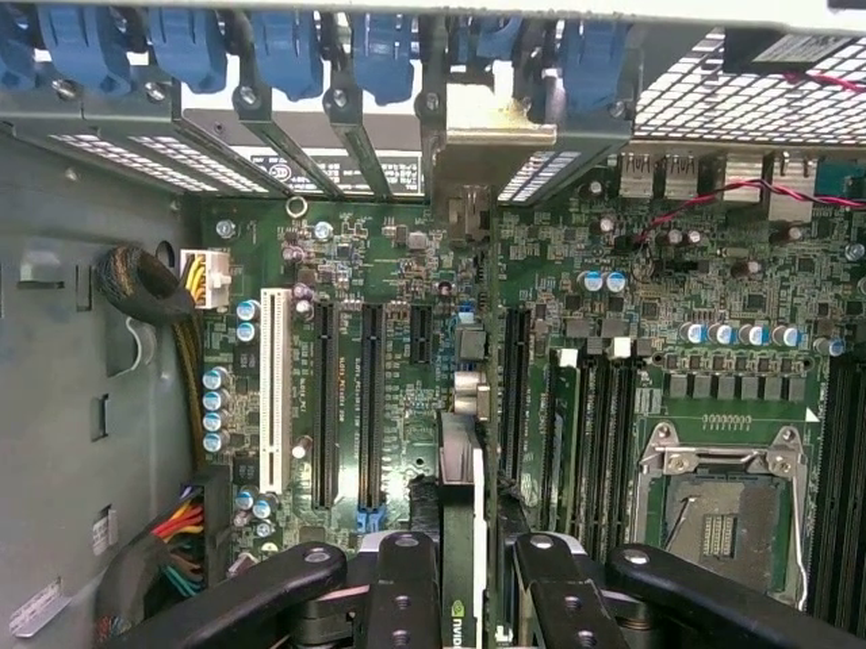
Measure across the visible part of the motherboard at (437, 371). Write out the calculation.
Actual span ≈ 27.3 cm
Edge pixels: (206, 351), (825, 406)
Span in the image = √((825 - 206)² + (406 - 351)²) = 621 px
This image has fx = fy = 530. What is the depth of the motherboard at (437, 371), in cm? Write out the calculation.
Distance from the camera = focal length × actual span / span in the image = 530 × 27.3 / 621 = 23.3 cm
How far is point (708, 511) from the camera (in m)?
0.23
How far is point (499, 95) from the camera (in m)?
0.12
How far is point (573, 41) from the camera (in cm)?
10.3
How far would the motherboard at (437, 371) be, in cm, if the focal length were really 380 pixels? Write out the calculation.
Distance from the camera = focal length × actual span / span in the image = 380 × 27.3 / 621 = 16.7 cm
